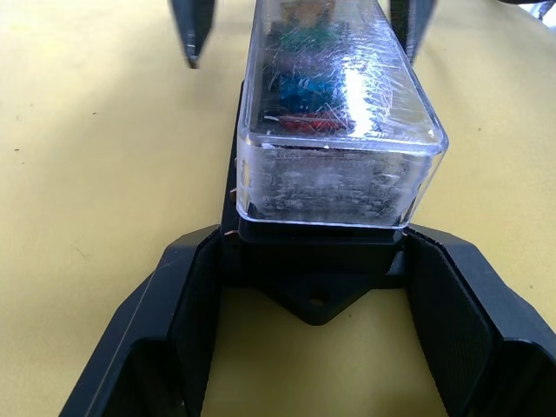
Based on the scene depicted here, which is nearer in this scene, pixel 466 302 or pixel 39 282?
pixel 466 302

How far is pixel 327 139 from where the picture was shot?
0.203ft

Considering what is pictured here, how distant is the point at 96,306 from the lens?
88 millimetres

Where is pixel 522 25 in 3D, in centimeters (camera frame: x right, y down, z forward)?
(15.1, -11.1, 20.8)

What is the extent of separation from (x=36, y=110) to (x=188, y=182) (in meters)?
0.083

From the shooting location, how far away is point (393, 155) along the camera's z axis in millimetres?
64

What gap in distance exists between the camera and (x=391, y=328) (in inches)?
3.43

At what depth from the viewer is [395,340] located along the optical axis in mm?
85

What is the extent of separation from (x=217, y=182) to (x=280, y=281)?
0.048 meters

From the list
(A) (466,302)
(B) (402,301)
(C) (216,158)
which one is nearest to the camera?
(A) (466,302)

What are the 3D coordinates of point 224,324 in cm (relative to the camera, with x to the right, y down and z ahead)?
(-1.3, 3.0, 8.7)

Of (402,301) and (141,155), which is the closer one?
(402,301)

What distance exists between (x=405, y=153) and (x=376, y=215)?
0.014m

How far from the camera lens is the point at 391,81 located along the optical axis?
0.257 ft

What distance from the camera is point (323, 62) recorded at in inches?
3.24

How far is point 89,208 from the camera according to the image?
0.108 m

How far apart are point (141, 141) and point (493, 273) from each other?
4.70 inches

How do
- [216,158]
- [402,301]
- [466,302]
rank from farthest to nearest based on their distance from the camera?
[216,158], [402,301], [466,302]

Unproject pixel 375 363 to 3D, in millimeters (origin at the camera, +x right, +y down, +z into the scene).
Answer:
(24, 38, 82)

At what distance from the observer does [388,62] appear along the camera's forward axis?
0.278ft

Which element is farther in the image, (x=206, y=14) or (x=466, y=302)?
(x=206, y=14)

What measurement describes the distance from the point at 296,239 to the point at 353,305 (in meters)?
0.029
